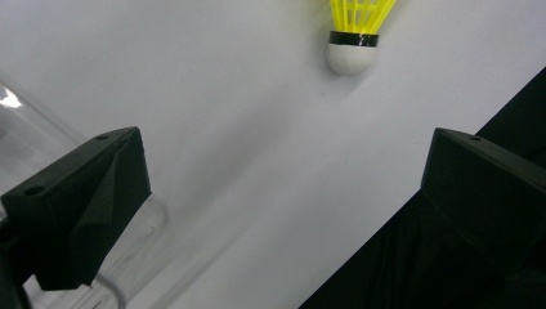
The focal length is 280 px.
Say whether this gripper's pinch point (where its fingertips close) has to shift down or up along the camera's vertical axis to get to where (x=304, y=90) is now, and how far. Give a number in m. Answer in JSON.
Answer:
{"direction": "up", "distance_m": 0.035}

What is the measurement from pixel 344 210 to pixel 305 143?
0.06 meters

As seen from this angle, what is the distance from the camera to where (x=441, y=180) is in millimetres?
84

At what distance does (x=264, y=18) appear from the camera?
159 millimetres

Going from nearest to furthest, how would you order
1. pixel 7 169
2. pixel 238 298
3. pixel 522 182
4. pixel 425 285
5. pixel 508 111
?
pixel 522 182 → pixel 7 169 → pixel 238 298 → pixel 508 111 → pixel 425 285

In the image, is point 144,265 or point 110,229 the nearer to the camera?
point 110,229

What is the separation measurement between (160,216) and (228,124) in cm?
7.1

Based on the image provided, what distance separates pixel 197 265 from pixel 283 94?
0.12 meters

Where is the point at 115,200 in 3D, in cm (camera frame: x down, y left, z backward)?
(1.2, 4.1, -7.3)

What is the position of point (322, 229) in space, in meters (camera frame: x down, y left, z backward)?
(0.052, -0.034, -0.193)

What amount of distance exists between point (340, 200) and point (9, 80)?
20.1 centimetres

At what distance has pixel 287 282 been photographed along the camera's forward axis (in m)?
0.20

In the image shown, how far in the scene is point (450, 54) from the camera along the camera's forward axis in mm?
183

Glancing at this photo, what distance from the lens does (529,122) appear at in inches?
10.36

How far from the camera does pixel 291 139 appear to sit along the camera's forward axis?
0.18 metres

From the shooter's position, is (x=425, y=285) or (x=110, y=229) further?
(x=425, y=285)

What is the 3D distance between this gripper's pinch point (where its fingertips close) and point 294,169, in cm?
7.5

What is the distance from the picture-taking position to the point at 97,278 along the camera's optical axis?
174mm

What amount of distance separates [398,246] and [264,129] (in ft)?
0.69

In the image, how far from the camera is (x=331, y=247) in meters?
0.20

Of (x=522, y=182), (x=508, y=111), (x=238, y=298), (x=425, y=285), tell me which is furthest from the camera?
(x=425, y=285)

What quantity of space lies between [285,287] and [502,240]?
158 mm

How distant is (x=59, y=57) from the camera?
146mm

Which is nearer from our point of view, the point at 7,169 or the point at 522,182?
the point at 522,182

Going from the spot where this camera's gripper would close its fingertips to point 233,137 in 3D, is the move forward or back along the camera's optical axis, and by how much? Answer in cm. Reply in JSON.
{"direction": "forward", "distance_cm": 6.3}

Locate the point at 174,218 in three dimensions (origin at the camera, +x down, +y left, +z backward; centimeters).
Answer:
(4.0, 6.2, -17.4)

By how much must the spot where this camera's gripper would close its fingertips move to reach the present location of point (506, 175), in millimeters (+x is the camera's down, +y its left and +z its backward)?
(10, -50, 43)
